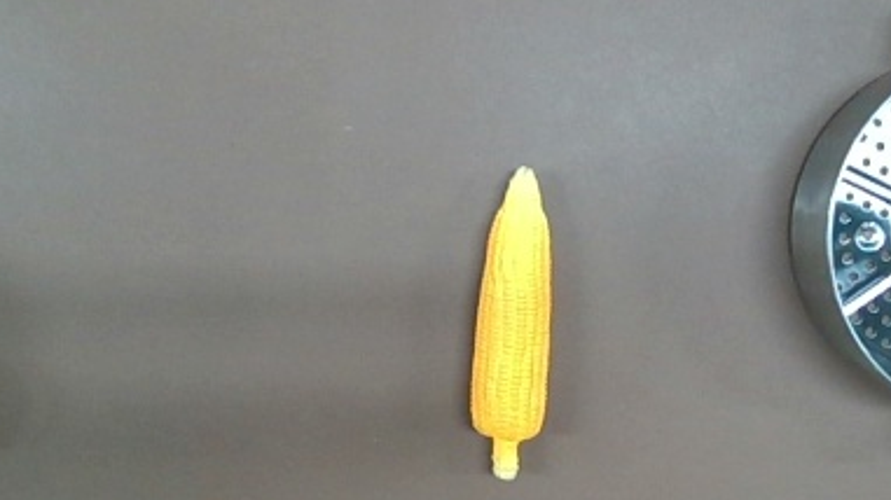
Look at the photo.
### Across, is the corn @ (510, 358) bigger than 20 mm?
Yes.

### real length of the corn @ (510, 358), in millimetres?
It's 211 mm long.

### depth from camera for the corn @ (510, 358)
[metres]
Looks like 0.590 m.

